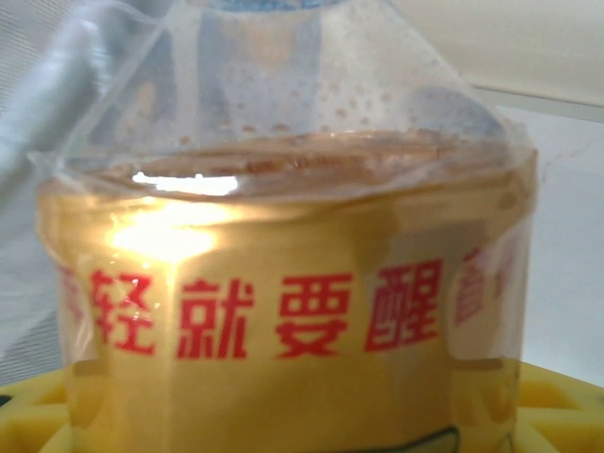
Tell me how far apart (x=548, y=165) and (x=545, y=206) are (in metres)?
0.04

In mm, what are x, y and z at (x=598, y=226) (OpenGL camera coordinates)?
(258, 0, -317)

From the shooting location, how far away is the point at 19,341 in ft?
0.89

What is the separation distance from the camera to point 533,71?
38.1 cm

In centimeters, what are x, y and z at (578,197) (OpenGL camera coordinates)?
(25.2, 2.6, -33.1)

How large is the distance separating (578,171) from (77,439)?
419 millimetres

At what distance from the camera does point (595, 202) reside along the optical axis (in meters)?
0.33

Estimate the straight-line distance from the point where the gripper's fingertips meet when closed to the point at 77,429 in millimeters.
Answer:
52

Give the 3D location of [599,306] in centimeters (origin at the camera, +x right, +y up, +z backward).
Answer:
(23.7, -6.3, -29.1)

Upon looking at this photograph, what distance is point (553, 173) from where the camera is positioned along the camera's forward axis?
346mm

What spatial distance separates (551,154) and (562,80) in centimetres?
8.7

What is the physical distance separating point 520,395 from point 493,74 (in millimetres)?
423

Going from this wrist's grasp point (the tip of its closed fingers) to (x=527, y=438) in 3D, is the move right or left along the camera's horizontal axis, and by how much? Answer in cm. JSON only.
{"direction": "right", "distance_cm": 3.1}

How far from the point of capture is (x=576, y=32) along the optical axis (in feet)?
1.09

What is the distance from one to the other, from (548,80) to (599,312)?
0.789 ft

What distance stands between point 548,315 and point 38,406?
1.114 ft

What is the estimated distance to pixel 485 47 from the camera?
1.246 ft

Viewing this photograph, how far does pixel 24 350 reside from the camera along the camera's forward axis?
26.9cm

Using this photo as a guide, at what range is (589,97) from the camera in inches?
14.86

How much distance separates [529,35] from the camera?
35.1 cm
